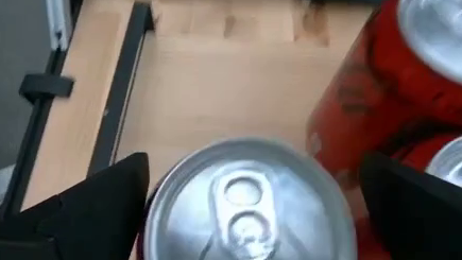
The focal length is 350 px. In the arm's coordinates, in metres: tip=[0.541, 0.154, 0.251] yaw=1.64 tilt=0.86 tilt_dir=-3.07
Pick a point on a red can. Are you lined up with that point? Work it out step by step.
Red can: at (247, 214)
Spot straight below the gripper: (257, 163)
Gap right in the picture ≈ -0.004 m
Gap up in the picture ≈ -0.017 m
Picture right, in the arm's axes = (cos(yaw), sin(yaw)) = (cos(1.64), sin(1.64)) = (-0.069, 0.998)
Picture up, in the arm's axes = (-sin(yaw), cos(yaw)) = (-0.998, -0.069)
Move = gap right · picture right + gap up · picture up = -0.004 · (-0.069, 0.998) + (-0.017) · (-0.998, -0.069) = (0.017, -0.003) m
Goal = tip + move = (0.541, 0.154) + (0.017, -0.003) = (0.558, 0.151) m
Length of the move = √(0.017² + (-0.003)²) = 0.017 m
Lined up (within 0.02 m)? 0.017 < 0.02, so yes
